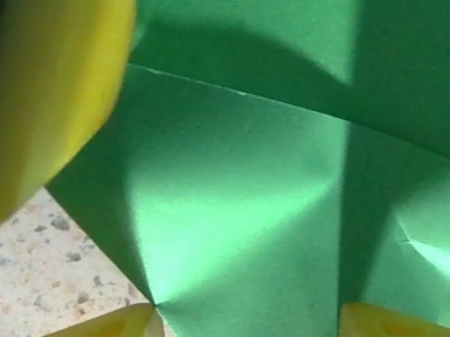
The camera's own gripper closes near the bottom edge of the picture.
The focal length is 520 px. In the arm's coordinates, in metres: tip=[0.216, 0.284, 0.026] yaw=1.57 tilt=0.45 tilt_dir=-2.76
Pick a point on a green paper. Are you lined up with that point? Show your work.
Green paper: pixel (257, 213)
Where the gripper would land: (256, 317)
Offset right in the picture: about 0.001 m
Offset up in the picture: about 0.021 m
Picture right, in the arm's axes = (cos(yaw), sin(yaw)) = (cos(1.57), sin(1.57)) = (0.001, 1.000)
Picture up, in the arm's axes = (-sin(yaw), cos(yaw)) = (-1.000, 0.001)
Move = offset right * picture right + offset up * picture up = 0.001 * (0.001, 1.000) + 0.021 * (-1.000, 0.001) = (-0.021, 0.001) m
Goal = tip + move = (0.216, 0.284) + (-0.021, 0.001) = (0.195, 0.285) m
Length of the move = sqrt((-0.021)^2 + 0.001^2) = 0.021 m
Lined up (within 0.02 m)? 0.021 >= 0.02, so no
